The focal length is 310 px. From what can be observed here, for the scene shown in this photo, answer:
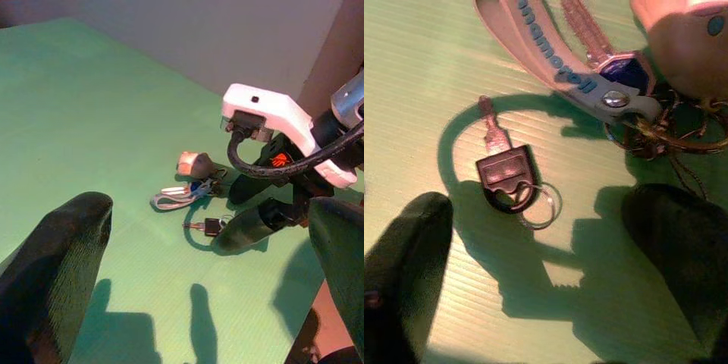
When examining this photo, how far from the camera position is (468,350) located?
0.118m

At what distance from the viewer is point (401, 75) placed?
4.57 inches

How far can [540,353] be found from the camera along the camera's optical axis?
116 millimetres

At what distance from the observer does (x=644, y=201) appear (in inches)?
3.85

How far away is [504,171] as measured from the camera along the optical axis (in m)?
0.112

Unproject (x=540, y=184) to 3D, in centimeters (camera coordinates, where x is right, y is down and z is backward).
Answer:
(-0.2, 0.1, -11.5)

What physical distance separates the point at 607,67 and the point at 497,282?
0.088 meters

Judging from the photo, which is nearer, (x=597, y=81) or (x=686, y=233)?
(x=686, y=233)

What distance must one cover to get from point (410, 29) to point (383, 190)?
0.213 feet

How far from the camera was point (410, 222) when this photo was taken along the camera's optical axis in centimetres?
7.4

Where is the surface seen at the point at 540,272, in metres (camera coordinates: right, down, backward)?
(-0.002, 0.034, -0.115)

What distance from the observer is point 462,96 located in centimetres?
11.4

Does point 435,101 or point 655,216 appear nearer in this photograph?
point 655,216

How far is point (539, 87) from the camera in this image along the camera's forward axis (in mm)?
114

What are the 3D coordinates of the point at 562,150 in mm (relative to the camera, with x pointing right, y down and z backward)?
(6, -12, -114)

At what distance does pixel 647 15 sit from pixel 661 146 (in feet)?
0.131

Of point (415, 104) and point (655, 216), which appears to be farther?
point (415, 104)

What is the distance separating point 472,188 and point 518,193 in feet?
0.060

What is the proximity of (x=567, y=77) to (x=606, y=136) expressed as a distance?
0.084 feet

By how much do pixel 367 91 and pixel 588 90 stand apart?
88 mm

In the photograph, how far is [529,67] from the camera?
0.104m
